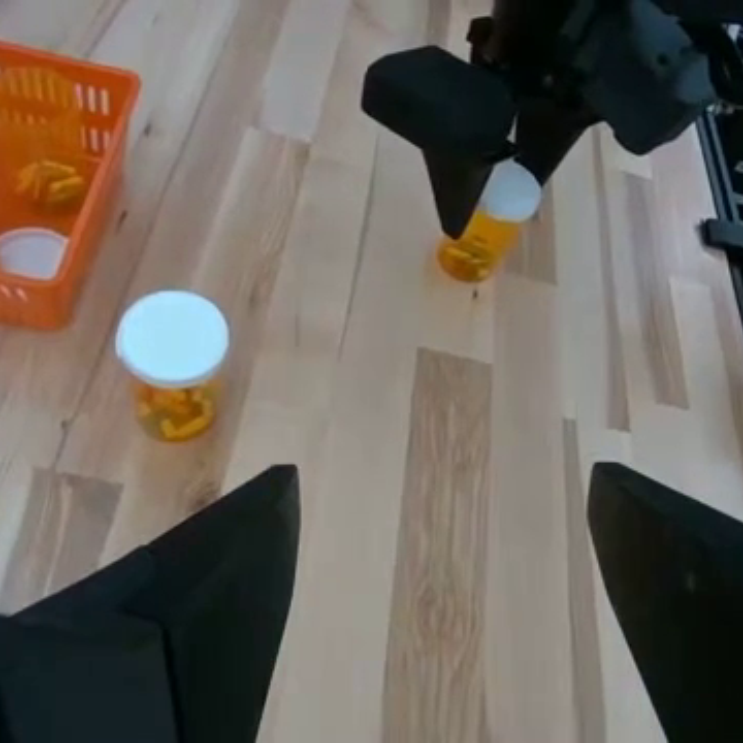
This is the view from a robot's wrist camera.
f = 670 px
If the round white cap at (512, 195) slides right in the image, does the sideways gap between it and the pill bottle at (172, 337) get smaller?
A: no
B: yes
Answer: A: no
If the image were rotated by four quarter turns, would the pill bottle at (172, 337) sit on the left or right?
A: right
B: left
Answer: B: left
